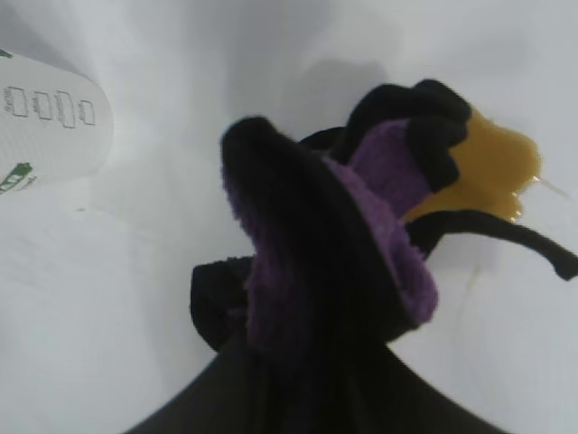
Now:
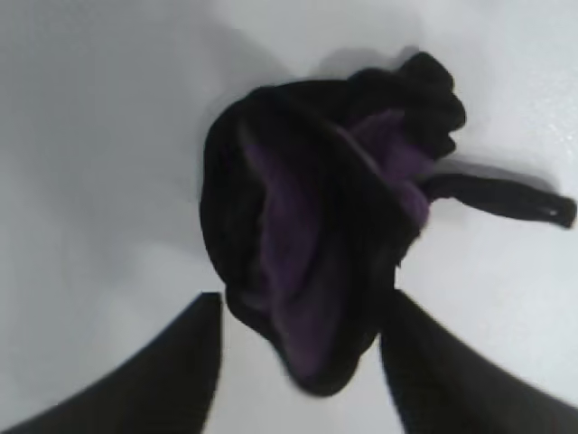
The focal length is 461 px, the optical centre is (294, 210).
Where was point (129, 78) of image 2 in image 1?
out of view
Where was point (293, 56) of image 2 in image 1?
out of view
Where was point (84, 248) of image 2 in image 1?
[475, 316]
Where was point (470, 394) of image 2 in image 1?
on the gripper
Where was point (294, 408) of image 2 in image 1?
out of view
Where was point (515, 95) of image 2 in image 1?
out of view
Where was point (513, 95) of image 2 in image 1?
out of view
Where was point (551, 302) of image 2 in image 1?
out of view
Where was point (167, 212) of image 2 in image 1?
out of view
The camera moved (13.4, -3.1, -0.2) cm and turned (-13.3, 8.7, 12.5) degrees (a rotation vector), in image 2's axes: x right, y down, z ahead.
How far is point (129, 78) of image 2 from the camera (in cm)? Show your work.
In image 1: out of view, so can't triangulate
Estimated depth: about 16.5 cm
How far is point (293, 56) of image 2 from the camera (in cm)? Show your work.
In image 1: out of view, so can't triangulate
Estimated depth: about 15.3 cm
